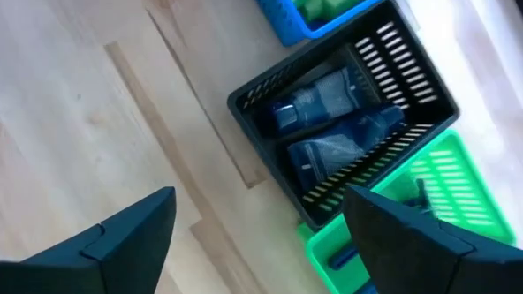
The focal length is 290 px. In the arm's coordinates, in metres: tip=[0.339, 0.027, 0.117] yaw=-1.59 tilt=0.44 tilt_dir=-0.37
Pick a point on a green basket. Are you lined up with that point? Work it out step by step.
Green basket: at (386, 245)
Where the gripper would land: (227, 183)
Error right in the image ≈ 0.026 m
Error up in the image ≈ -0.008 m
Image right, in the arm's axes = (cos(yaw), sin(yaw)) = (cos(-1.59), sin(-1.59)) = (-0.019, -1.000)
Image up, in the arm's axes = (-sin(yaw), cos(yaw)) = (1.000, -0.019)
Move = error right × image right + error up × image up = 0.026 × (-0.019, -1.000) + (-0.008) × (1.000, -0.019) = (-0.008, -0.026) m
Target = tip + move = (0.339, 0.027) + (-0.008, -0.026) = (0.331, 0.001) m
Length of the move = √((-0.008)² + (-0.026)²) = 0.027 m
Lined up (within 0.02 m)? 0.027 ≥ 0.02, so no
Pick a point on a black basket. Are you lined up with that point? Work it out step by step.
Black basket: at (337, 128)
Where the gripper would land: (227, 183)
Error right in the image ≈ 0.091 m
Error up in the image ≈ 0.046 m
Image right, in the arm's axes = (cos(yaw), sin(yaw)) = (cos(-1.59), sin(-1.59)) = (-0.019, -1.000)
Image up, in the arm's axes = (-sin(yaw), cos(yaw)) = (1.000, -0.019)
Move = error right × image right + error up × image up = 0.091 × (-0.019, -1.000) + 0.046 × (1.000, -0.019) = (0.044, -0.092) m
Target = tip + move = (0.339, 0.027) + (0.044, -0.092) = (0.383, -0.065) m
Length of the move = √(0.044² + (-0.092)²) = 0.102 m
Lined up (within 0.02 m)? 0.102 ≥ 0.02, so no
